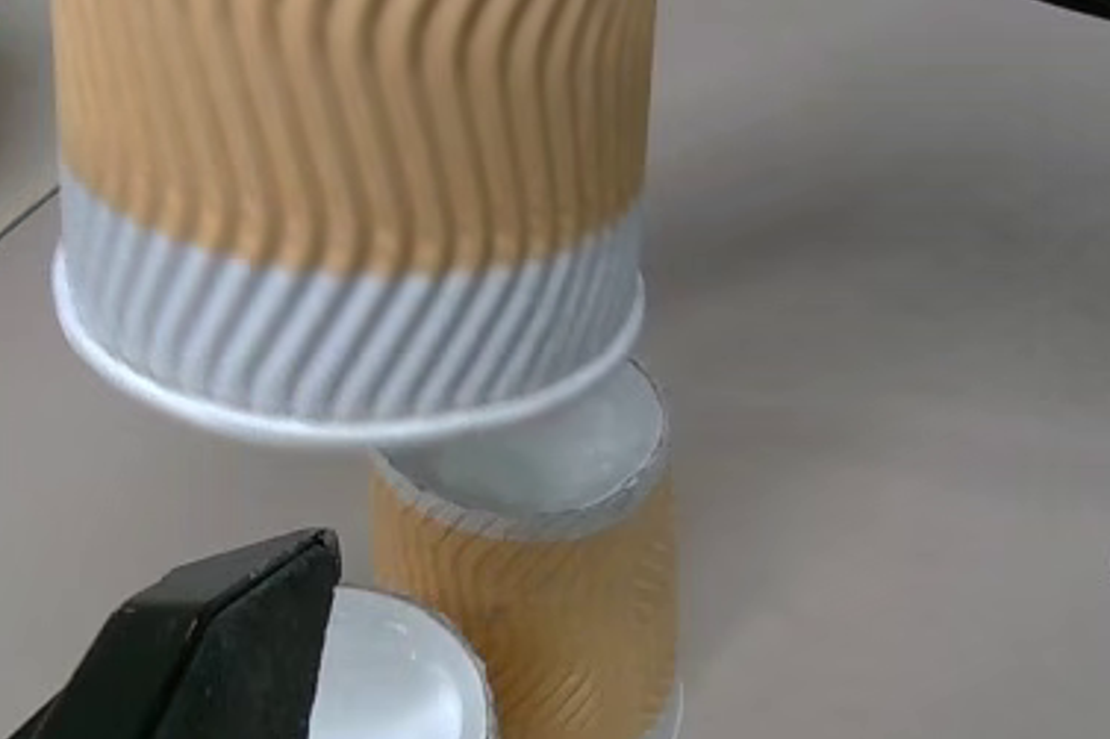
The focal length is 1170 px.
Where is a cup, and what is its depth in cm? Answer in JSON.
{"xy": [354, 16], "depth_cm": 11.3}
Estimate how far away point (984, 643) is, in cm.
28.6
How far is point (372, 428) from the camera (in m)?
0.137
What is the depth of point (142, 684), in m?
0.071
